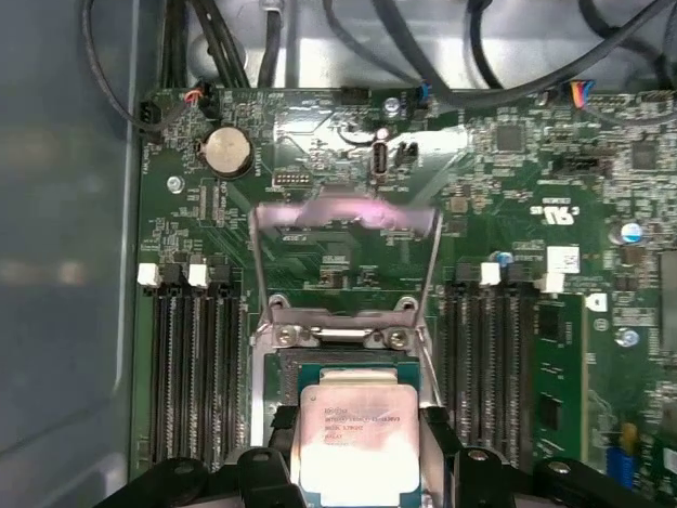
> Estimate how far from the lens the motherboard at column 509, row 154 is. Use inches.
7.4 inches.
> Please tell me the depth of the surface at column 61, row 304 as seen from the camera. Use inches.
5.6 inches.
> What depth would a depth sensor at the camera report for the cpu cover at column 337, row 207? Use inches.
7.4 inches.
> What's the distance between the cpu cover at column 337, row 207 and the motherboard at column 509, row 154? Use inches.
3.1 inches.
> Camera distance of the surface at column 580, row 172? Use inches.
7.3 inches.
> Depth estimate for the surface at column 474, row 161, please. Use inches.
7.4 inches.
